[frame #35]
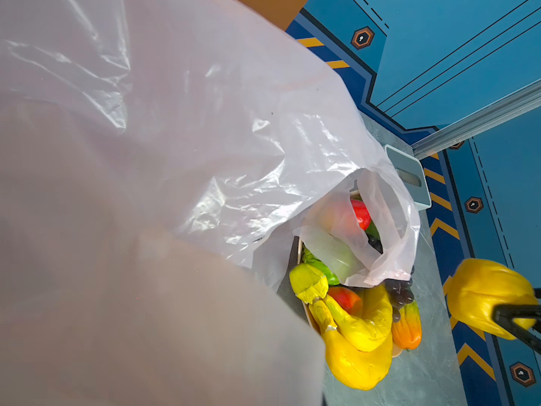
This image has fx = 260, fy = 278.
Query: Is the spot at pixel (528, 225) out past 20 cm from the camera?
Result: yes
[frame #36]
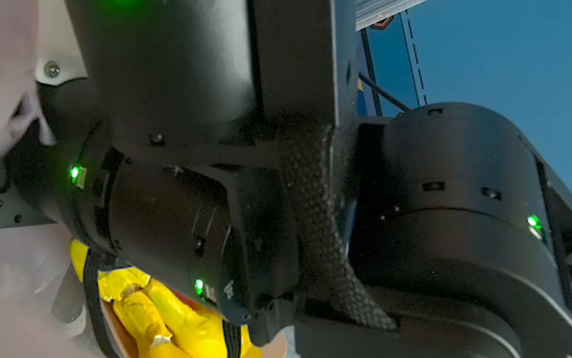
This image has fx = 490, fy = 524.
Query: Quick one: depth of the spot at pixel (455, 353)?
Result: Along the camera's viewing axis, the spot at pixel (455, 353) is 10.8 cm out.
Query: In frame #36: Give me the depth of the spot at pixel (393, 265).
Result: The spot at pixel (393, 265) lies at roughly 11.9 cm from the camera.
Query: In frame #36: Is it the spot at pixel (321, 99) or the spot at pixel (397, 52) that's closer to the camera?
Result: The nearer to the camera, of the spot at pixel (321, 99) and the spot at pixel (397, 52), is the spot at pixel (321, 99).
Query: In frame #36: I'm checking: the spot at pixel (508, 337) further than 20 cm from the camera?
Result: no
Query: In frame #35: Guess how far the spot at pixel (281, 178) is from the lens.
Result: The depth of the spot at pixel (281, 178) is 14.0 cm.
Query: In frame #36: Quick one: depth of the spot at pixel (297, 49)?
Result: The camera's distance to the spot at pixel (297, 49) comes out to 9.8 cm.
